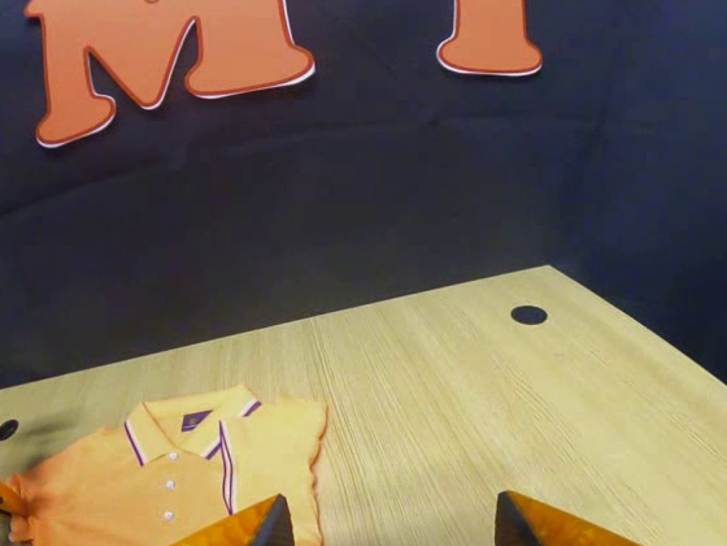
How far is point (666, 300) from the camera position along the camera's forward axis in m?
0.59

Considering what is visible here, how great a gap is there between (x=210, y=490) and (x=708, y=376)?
0.56 metres

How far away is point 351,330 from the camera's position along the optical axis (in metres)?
0.58

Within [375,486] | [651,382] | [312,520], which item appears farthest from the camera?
[651,382]

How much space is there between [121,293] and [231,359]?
0.20 meters

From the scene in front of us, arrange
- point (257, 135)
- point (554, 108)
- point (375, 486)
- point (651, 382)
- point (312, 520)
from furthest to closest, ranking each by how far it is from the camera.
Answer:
point (554, 108)
point (257, 135)
point (651, 382)
point (375, 486)
point (312, 520)

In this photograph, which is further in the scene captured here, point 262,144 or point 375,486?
point 262,144

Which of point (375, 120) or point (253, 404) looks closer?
point (253, 404)

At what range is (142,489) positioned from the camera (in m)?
0.31

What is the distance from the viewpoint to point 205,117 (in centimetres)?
43.3

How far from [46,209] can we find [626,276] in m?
0.91

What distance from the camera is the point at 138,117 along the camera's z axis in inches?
15.99

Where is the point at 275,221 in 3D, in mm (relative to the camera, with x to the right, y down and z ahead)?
(-114, -78, 539)

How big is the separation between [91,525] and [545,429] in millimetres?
450

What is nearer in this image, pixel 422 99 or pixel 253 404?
pixel 253 404

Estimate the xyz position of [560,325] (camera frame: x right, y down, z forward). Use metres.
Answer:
(0.268, 0.075, 0.522)

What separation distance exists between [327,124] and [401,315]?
322 millimetres

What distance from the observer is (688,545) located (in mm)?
177

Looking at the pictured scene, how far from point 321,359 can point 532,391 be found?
0.871 ft

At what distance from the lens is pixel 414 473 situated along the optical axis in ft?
1.05

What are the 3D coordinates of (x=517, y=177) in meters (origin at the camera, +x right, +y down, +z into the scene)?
(0.226, -0.168, 0.583)

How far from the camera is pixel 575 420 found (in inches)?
13.71

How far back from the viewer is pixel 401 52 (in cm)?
44.1
